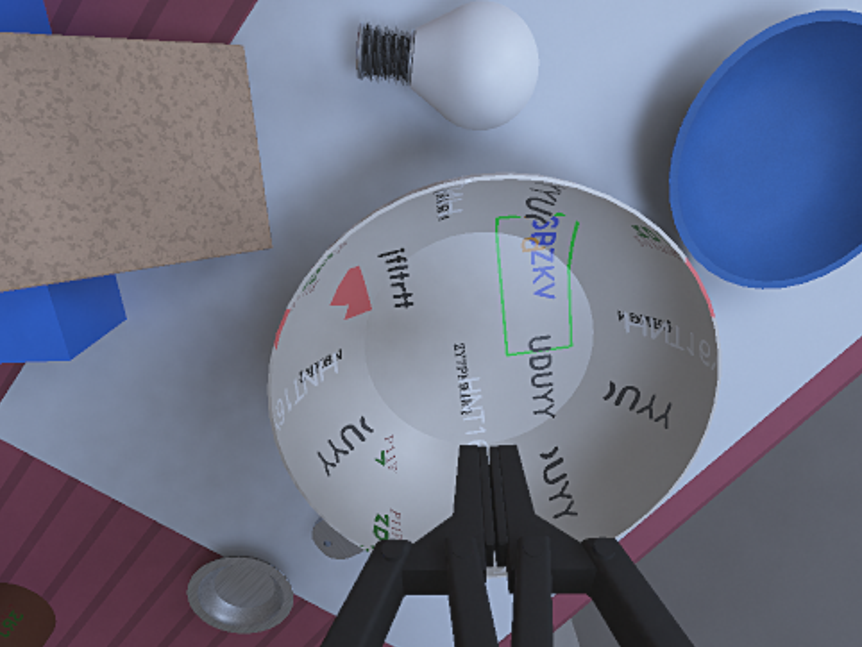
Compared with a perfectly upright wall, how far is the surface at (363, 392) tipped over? 50 degrees
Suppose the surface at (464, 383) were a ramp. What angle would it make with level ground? 0 degrees
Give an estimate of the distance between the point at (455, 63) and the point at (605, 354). 12.8 cm
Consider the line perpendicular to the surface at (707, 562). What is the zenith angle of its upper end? 90 degrees
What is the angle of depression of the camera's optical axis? 69 degrees
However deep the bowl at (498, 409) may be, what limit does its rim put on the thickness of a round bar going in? 14.7 cm
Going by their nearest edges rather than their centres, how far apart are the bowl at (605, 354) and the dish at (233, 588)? 8.1 cm
